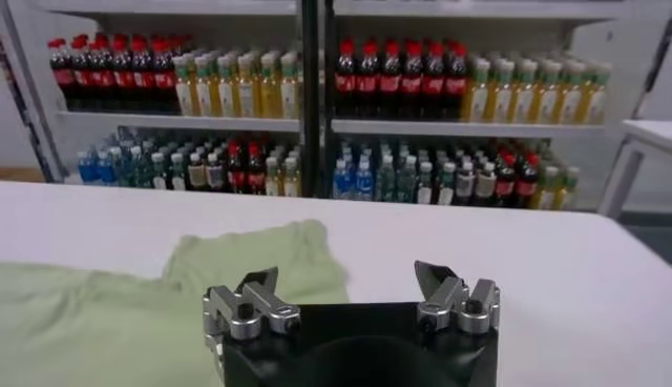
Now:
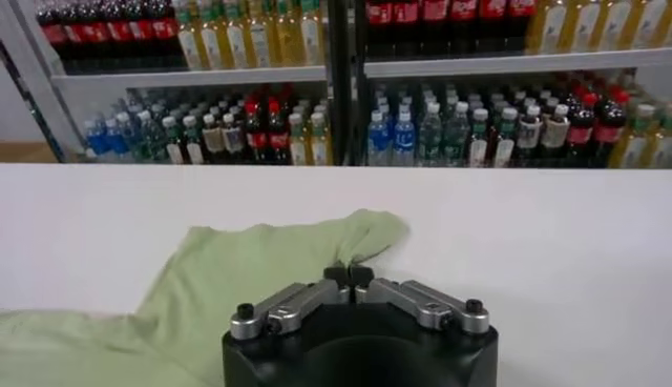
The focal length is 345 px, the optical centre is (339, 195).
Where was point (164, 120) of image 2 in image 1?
[153, 155]
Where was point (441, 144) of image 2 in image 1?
[394, 190]
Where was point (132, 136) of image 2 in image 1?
[122, 167]
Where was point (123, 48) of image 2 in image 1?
[125, 93]
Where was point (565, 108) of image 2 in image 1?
[492, 166]
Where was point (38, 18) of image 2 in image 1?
[51, 63]
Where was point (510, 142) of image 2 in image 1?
[450, 191]
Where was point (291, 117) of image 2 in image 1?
[268, 160]
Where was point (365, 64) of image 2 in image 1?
[333, 121]
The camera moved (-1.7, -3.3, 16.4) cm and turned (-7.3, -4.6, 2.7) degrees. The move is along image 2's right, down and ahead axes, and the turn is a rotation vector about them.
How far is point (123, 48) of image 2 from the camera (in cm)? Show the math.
Same point in image 1: (125, 93)
Lens distortion: small
Corrected for the turn = (125, 93) rotated by (7.3, 4.6, -2.7) degrees = (148, 59)
Parallax in x = 148 - 123 = 25 px
Pixels from centre = 148 - 339 = -191 px
Depth = (focal length × move right - pixels from centre × move ahead) / parallax = (345 × (-1.7) - (-191) × 16.4) / 25 = (-586.5 - (-3132.4)) / 25 = 2545.9 / 25 = 101.8 cm
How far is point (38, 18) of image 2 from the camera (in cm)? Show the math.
Same point in image 1: (51, 63)
Lens distortion: small
Corrected for the turn = (51, 63) rotated by (7.3, 4.6, -2.7) degrees = (75, 33)
Parallax in x = 75 - 38 = 37 px
Pixels from centre = 75 - 339 = -264 px
Depth = (focal length × move right - pixels from centre × move ahead) / parallax = (345 × (-1.7) - (-264) × 16.4) / 37 = (-586.5 - (-4329.6)) / 37 = 3743.1 / 37 = 101.2 cm
